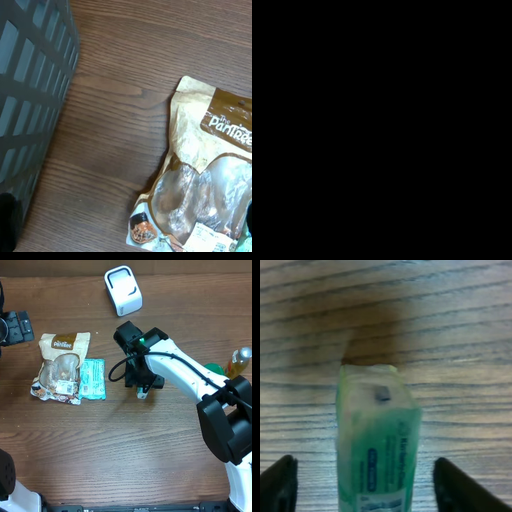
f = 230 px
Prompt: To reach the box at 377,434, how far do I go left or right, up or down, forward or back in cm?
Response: right 0.2cm, up 3.3cm, back 2.1cm

